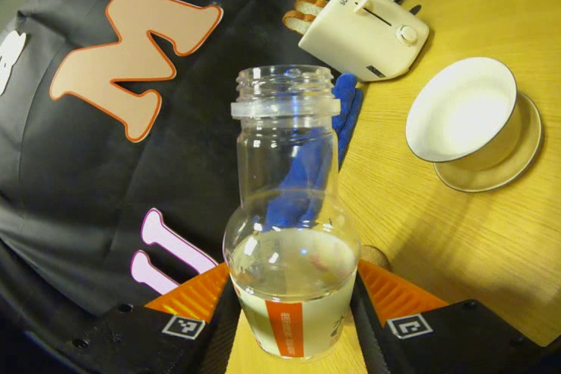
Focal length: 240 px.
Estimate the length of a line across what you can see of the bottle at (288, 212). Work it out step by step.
Physical size ≈ 4.6 cm
Opposite edges: (235, 211), (349, 214)
Apparent size = √((349 - 235)² + (214 - 211)²) = 114 px
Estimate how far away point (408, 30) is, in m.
0.259
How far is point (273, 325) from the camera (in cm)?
8.6
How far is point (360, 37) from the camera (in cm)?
27.1
